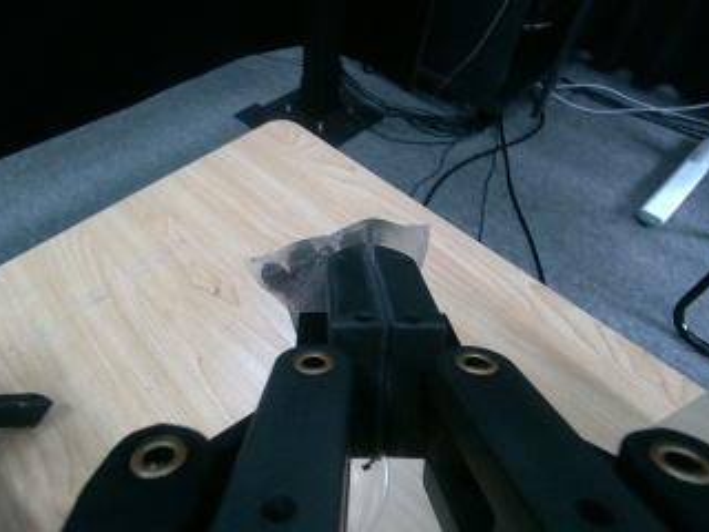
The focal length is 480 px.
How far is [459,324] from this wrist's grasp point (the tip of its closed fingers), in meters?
0.285

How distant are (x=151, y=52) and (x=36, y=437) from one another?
3.729ft

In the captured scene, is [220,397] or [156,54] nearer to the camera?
[220,397]

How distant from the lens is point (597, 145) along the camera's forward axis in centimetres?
162.3

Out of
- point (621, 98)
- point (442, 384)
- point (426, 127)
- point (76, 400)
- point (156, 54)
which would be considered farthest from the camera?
point (621, 98)

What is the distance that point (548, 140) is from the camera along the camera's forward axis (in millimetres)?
1616

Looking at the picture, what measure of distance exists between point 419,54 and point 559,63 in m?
0.484

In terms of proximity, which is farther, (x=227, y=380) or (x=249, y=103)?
(x=249, y=103)

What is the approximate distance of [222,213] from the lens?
42.9 centimetres

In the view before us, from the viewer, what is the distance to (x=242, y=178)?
46.1 centimetres

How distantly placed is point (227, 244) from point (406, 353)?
0.349 m

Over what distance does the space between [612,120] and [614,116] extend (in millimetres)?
36

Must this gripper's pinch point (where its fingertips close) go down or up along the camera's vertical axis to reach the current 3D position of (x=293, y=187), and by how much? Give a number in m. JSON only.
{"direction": "up", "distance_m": 0.082}

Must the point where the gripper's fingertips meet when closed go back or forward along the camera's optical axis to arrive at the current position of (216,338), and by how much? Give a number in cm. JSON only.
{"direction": "forward", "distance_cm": 23.8}

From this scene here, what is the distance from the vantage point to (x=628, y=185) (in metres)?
1.511

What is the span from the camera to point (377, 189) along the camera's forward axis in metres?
0.471

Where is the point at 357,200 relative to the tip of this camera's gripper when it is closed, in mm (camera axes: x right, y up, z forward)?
(2, 68, 346)

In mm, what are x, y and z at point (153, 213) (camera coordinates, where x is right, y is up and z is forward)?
(-180, 47, 420)

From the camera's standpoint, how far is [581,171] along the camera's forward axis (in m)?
1.526

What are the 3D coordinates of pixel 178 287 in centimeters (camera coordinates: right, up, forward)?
(-14.1, -1.7, 37.6)

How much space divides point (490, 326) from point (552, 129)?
1473 millimetres

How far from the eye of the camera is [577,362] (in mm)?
374

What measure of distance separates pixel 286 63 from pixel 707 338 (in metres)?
1.529

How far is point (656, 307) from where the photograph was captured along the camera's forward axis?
1.225 meters

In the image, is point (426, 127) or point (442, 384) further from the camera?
point (426, 127)

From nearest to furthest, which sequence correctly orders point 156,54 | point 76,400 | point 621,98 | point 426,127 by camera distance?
point 76,400, point 156,54, point 426,127, point 621,98

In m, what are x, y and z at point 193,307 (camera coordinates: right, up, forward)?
(-0.125, -0.032, 0.366)
